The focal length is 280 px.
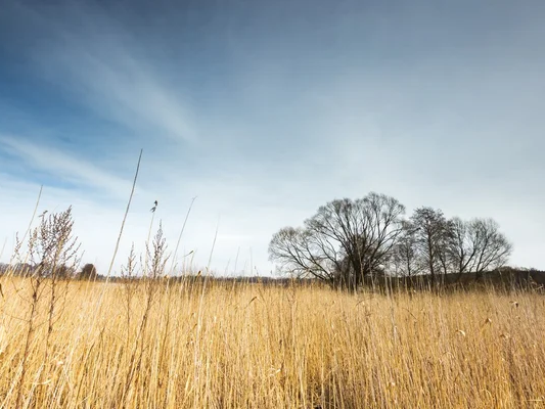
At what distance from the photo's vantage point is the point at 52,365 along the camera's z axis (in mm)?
2549

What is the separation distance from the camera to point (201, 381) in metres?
2.08

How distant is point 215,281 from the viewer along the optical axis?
422 cm

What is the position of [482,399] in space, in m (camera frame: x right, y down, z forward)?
(1.59, 1.49, 2.09)

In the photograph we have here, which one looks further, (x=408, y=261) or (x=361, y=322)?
(x=408, y=261)

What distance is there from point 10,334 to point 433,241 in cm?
2462

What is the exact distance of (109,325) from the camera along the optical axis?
289 centimetres

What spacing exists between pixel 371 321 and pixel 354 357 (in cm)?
104

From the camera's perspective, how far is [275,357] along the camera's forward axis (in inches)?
126

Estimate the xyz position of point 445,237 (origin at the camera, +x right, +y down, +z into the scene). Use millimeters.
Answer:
(13619, 2691, 21772)

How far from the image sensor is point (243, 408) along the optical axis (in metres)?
2.09

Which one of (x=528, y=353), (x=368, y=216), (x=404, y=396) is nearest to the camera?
(x=404, y=396)

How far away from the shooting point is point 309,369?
12.5ft

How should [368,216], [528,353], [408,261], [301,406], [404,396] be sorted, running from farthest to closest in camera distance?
[368,216]
[408,261]
[528,353]
[301,406]
[404,396]

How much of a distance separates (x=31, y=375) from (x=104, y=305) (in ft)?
3.05

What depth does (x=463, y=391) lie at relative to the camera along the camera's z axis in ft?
6.52

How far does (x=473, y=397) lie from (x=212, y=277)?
2960 millimetres

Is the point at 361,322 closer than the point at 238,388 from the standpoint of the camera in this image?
No

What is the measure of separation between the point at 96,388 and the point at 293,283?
1968 mm

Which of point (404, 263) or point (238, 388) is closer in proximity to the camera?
point (238, 388)

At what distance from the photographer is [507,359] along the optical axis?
108 inches

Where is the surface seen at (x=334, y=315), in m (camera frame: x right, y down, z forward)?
(1.03, 1.83, 4.58)

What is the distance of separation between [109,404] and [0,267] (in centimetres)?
268
